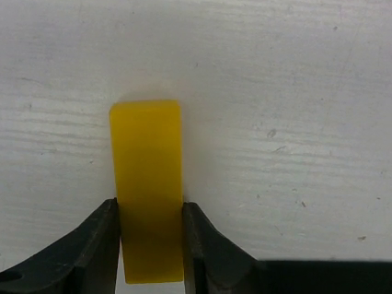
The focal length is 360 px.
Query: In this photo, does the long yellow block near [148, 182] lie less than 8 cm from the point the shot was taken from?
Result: no
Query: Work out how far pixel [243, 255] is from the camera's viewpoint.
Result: 8.9 cm
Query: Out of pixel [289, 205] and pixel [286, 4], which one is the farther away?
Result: pixel [289, 205]
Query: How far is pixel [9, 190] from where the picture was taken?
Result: 14.5 cm
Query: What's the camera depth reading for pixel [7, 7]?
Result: 12.4 cm
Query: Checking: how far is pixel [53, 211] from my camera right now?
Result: 14.9 cm
